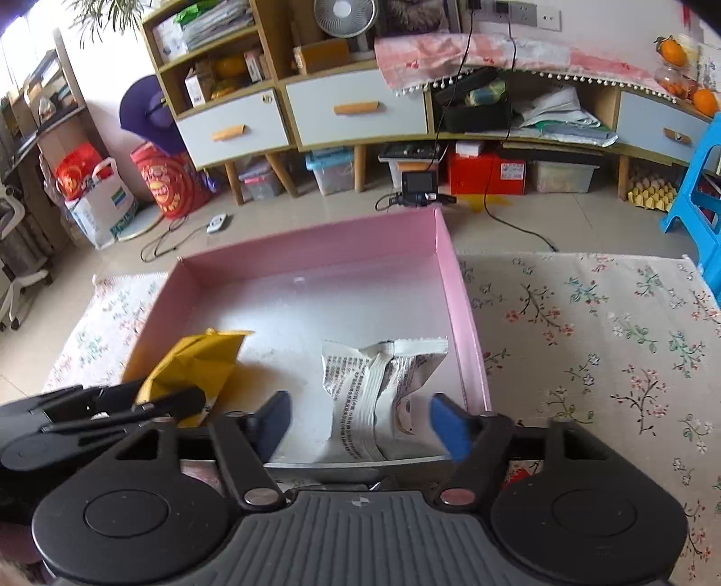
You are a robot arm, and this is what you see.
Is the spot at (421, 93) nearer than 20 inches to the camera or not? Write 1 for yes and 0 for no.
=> 0
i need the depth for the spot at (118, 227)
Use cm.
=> 123.6 centimetres from the camera.
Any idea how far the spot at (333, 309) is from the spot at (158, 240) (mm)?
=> Looks like 1176 millimetres.
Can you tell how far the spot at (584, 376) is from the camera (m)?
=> Around 0.191 metres.
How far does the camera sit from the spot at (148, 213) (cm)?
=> The camera is 129.4 centimetres from the spot at (148, 213).
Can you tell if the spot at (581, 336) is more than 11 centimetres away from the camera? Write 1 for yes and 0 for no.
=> 1
